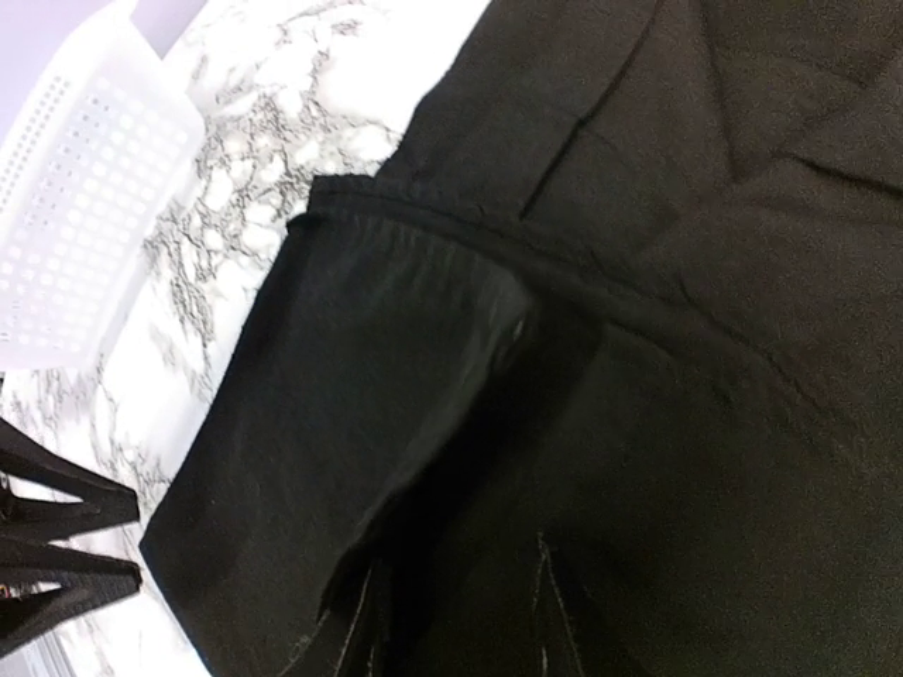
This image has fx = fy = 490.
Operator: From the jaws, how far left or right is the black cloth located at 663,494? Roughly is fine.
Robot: right: 5 cm
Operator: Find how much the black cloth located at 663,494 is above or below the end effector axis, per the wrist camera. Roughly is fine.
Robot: up: 1 cm
